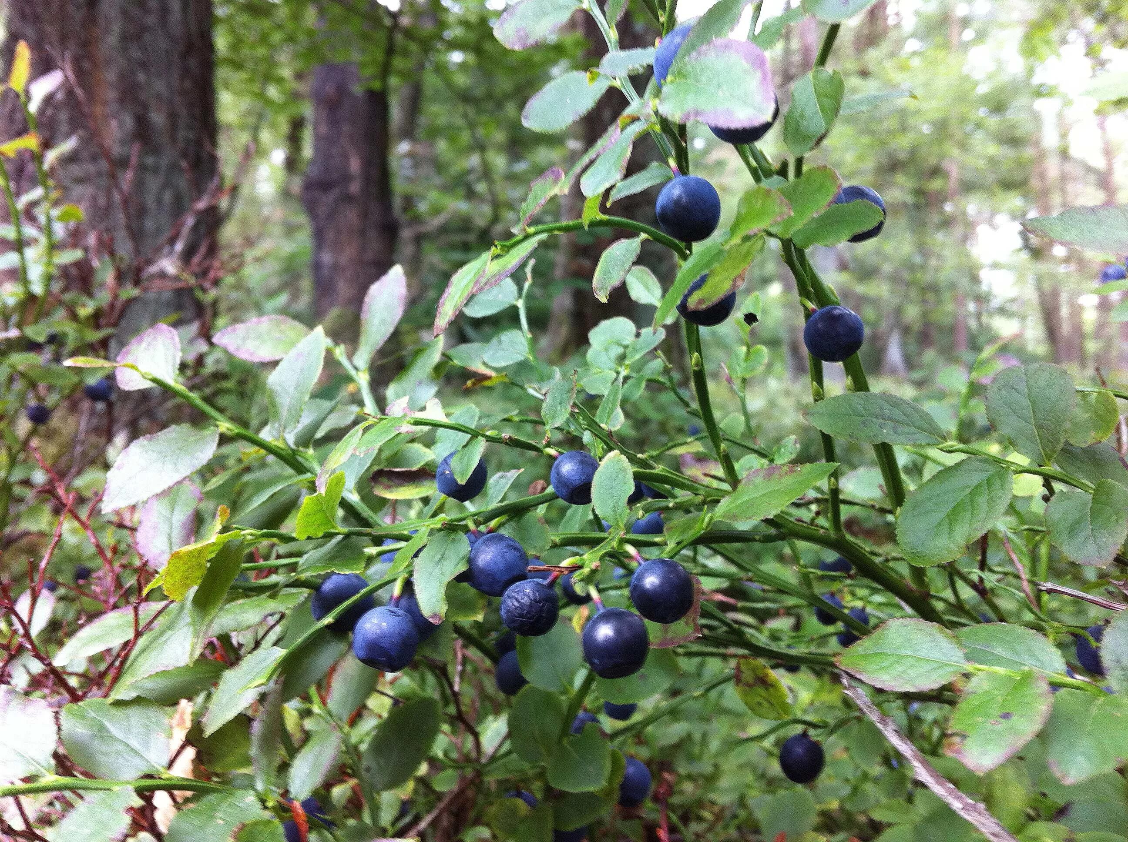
Where along the depth axis is the green leaf at (875, 419), counting from the camera, in centimeters?
Answer:
12.0
At what distance from the camera does the surface at (750, 208) appear, in centimeters?
Answer:
9.3
What's the z-distance of the ripe blueberry at (615, 644) from the camera, in centimeters?
Answer:
11.6
What's the distance to the surface at (935, 668) from the camera position, in centimeters?
Answer:
10.3
